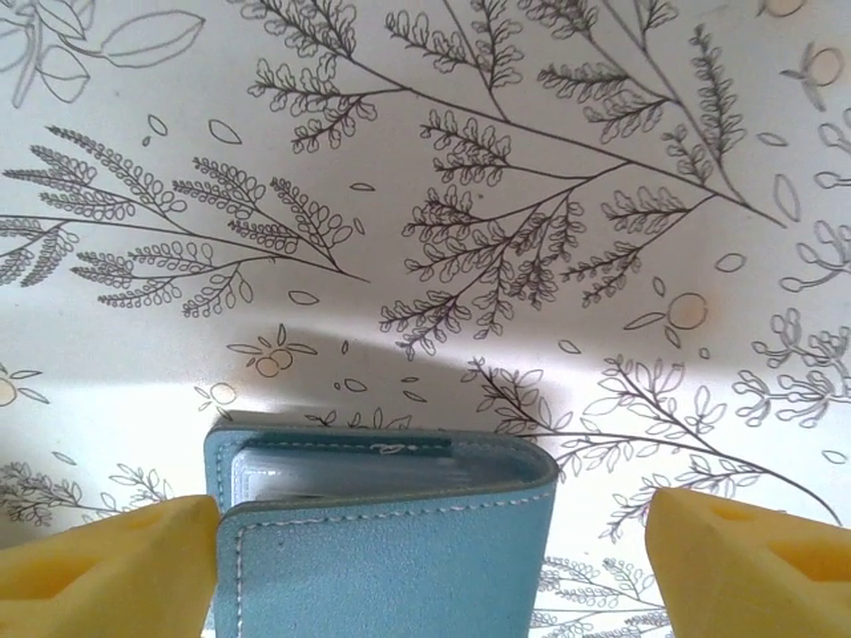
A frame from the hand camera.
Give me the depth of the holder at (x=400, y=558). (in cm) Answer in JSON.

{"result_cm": 9.8}

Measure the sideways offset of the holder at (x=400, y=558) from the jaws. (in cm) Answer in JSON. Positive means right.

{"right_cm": -0.7}

